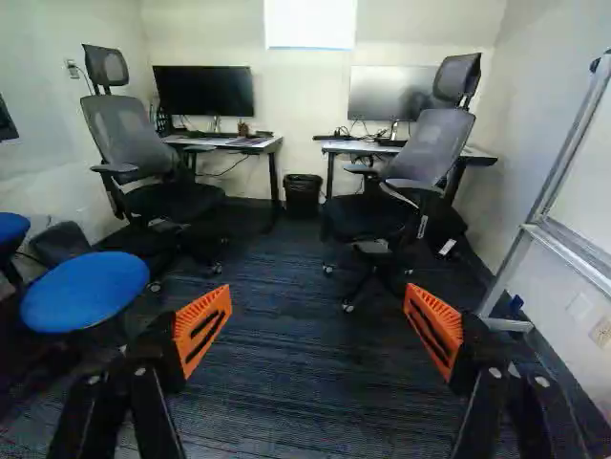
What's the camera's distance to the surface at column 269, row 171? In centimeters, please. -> That's 238.0 centimeters.
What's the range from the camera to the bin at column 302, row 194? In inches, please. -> The depth is 85.3 inches.
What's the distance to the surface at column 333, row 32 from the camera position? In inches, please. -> About 67.7 inches.
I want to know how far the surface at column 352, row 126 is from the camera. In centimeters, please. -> About 204.5 centimeters.
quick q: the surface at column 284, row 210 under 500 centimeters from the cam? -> yes
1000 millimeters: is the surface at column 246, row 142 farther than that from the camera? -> yes
